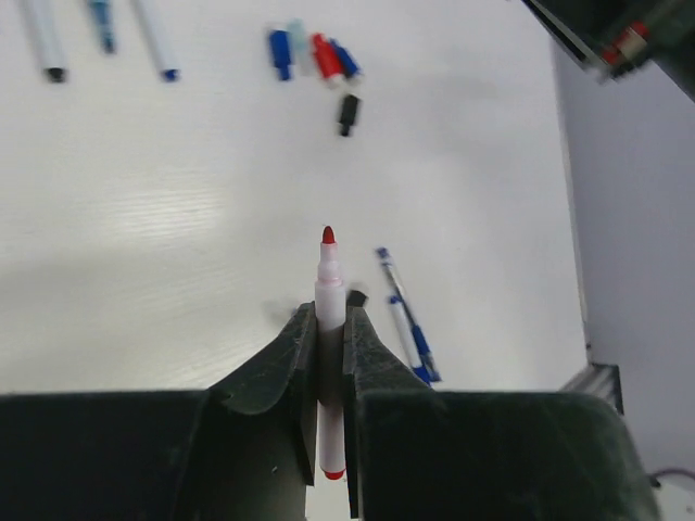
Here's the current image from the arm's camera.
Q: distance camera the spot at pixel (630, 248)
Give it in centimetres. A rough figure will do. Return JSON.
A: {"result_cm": 65}
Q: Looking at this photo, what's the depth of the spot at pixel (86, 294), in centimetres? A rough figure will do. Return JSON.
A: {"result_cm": 24}
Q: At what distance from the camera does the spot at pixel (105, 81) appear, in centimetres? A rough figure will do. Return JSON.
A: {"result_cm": 24}
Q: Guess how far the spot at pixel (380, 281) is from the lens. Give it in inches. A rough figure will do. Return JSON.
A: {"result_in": 15}
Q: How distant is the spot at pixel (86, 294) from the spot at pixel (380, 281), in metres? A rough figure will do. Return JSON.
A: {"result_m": 0.23}
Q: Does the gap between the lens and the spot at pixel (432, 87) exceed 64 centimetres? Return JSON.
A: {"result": false}
